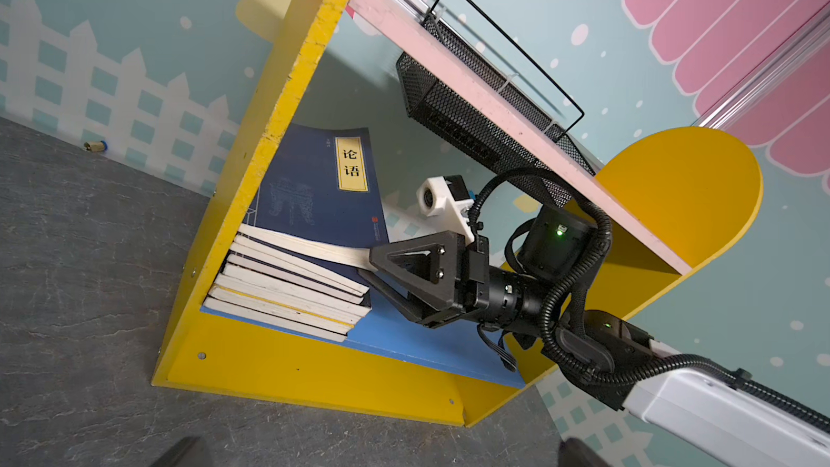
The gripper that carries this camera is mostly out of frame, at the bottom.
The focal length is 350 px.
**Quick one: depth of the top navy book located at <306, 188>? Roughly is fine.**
37 centimetres

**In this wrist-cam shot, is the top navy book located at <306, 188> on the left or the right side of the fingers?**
left

